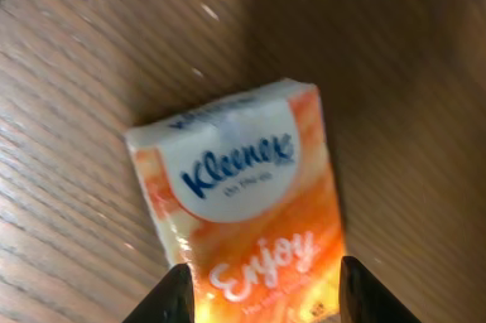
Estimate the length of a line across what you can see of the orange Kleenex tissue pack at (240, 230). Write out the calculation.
Physical size ≈ 5.3 cm
Endpoints: (167, 255), (337, 198)
Apparent size = sqrt((337 - 167)^2 + (255 - 198)^2) = 179 px
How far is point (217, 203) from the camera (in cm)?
10.4
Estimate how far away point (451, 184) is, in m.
0.173
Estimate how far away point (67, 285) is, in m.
0.125
